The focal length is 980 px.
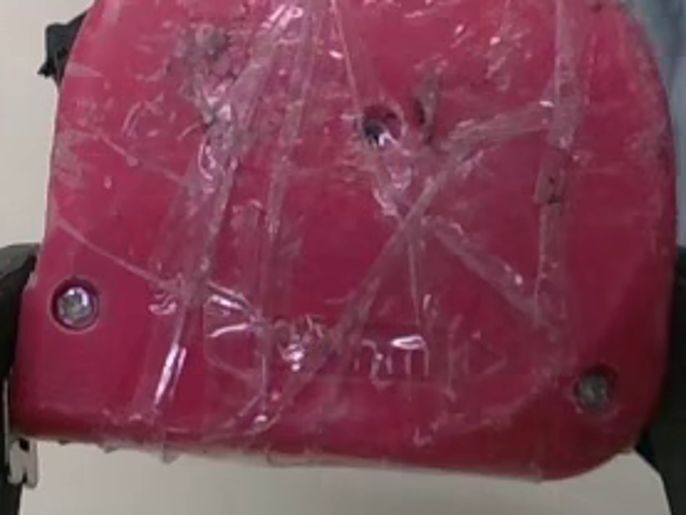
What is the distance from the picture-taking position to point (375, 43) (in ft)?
0.280

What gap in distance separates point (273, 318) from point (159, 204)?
1.4 centimetres

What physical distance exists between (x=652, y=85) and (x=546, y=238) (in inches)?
0.69

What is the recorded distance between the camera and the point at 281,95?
8.4cm

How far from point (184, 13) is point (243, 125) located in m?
0.012

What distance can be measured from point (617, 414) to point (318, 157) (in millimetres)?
33

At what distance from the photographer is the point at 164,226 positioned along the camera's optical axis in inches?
3.27

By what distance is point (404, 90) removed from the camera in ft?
0.279

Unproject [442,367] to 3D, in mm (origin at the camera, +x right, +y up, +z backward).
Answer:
(8, -9, -83)

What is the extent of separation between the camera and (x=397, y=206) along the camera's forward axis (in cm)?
8.4

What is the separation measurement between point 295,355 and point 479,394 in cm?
1.6

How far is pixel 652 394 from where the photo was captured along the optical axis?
3.44 inches

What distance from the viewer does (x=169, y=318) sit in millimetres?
82

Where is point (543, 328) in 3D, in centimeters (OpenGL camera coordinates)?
(1.7, -0.6, -8.4)

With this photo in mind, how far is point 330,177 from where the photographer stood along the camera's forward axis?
84 millimetres

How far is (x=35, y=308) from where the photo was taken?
0.279ft

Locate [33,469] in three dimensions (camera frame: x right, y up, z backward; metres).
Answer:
(-0.030, -0.021, -0.095)

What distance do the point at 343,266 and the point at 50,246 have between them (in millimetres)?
26
